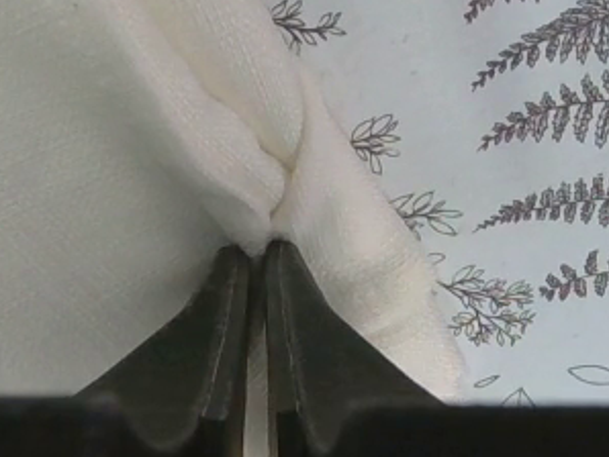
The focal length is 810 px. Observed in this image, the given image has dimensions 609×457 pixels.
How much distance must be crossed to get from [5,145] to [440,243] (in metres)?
0.09

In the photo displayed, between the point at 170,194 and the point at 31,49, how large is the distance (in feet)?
0.11

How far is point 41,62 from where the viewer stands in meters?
0.12

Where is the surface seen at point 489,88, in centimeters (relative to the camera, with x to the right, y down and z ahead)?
(3.3, -2.5, 14.5)

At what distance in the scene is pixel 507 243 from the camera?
164 millimetres

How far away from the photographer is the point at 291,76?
0.427 feet

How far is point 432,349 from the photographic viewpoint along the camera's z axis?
0.560 ft

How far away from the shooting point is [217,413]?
0.07 metres

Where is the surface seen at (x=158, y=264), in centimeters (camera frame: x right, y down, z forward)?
(-2.6, 0.6, 14.3)

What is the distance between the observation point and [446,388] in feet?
0.59

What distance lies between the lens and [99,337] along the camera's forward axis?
5.83 inches

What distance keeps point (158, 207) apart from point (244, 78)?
0.090 feet

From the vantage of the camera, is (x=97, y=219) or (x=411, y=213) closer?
(x=97, y=219)

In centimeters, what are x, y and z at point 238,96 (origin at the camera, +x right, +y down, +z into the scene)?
(-1.1, -2.1, 12.7)

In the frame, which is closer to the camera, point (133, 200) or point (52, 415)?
point (52, 415)

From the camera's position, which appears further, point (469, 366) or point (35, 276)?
point (469, 366)

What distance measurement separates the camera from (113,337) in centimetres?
14.9

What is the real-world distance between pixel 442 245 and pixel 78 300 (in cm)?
7.1

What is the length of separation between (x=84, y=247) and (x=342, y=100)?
0.171 ft

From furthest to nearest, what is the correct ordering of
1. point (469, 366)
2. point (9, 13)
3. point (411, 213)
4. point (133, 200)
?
point (469, 366), point (411, 213), point (133, 200), point (9, 13)

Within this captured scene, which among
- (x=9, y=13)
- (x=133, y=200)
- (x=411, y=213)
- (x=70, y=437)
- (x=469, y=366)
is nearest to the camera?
(x=70, y=437)

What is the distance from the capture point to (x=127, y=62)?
0.382 ft
